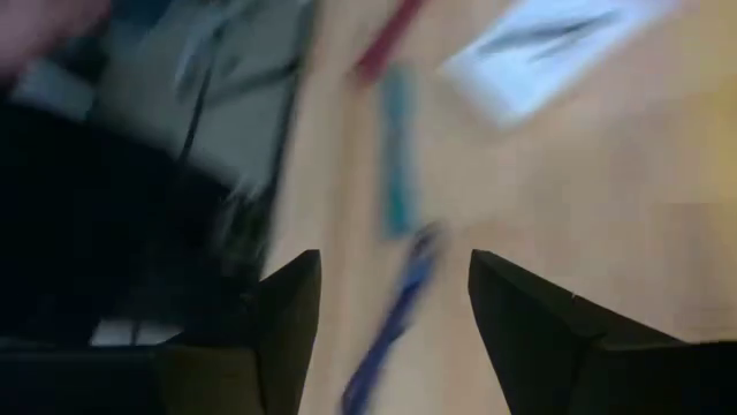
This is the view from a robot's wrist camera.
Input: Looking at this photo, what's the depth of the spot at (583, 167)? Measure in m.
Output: 0.241 metres
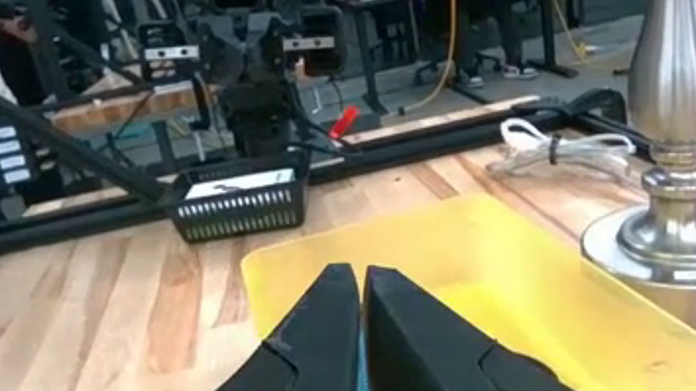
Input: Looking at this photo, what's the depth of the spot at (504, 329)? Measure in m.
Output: 0.417 metres
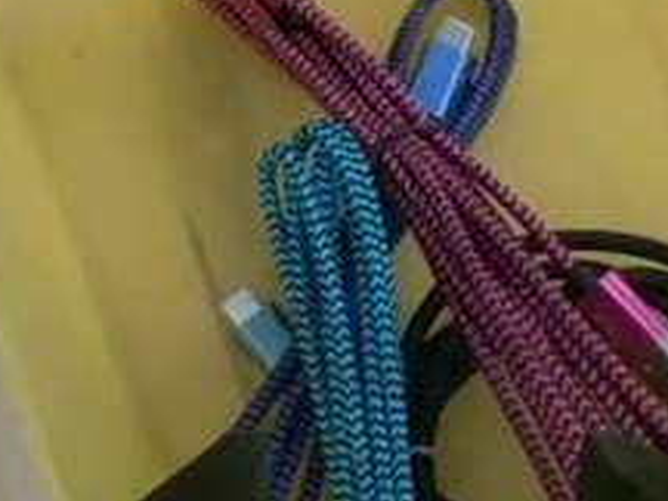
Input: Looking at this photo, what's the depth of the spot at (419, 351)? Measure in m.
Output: 0.200 metres
